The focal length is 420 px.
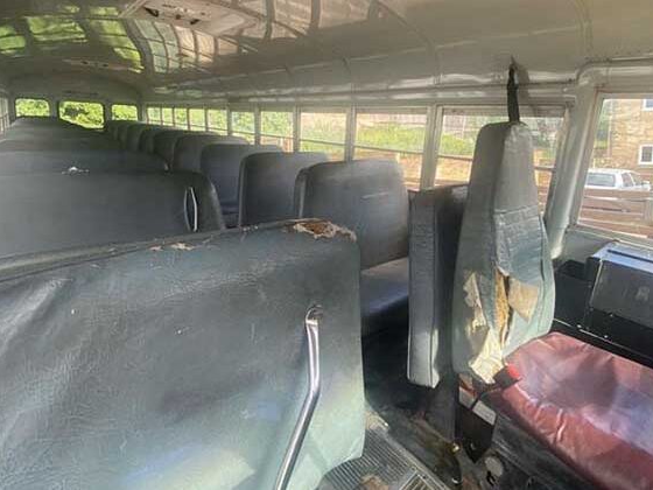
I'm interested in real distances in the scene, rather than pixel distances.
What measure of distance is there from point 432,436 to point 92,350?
1590 millimetres

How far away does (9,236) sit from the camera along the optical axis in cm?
132

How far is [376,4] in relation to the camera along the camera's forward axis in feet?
8.54

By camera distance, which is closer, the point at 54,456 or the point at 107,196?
the point at 54,456

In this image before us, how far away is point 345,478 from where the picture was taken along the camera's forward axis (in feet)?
3.71

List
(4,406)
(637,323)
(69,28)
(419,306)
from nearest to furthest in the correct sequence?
1. (4,406)
2. (419,306)
3. (637,323)
4. (69,28)

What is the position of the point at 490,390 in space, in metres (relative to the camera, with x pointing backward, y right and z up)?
(-1.44, 0.55, -0.49)

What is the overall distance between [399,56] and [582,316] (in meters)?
2.21

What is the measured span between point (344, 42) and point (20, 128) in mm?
2875

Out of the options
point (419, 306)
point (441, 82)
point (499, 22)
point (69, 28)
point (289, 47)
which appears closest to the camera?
point (419, 306)

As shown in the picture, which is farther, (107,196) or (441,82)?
(441,82)

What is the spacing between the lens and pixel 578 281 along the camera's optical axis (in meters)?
2.24

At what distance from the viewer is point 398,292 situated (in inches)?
87.9

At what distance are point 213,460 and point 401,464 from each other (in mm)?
681

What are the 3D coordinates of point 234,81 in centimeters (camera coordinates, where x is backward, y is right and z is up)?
(-595, -131, 234)

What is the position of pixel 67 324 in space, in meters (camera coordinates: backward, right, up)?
(-0.44, -0.28, -0.09)

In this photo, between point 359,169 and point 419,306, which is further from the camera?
point 359,169

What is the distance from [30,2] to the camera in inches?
137

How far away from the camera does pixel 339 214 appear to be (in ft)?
7.62

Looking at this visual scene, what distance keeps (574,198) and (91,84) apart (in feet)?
40.3

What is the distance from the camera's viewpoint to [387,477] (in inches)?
42.4

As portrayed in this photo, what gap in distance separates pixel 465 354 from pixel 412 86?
8.06 ft

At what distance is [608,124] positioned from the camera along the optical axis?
226 cm
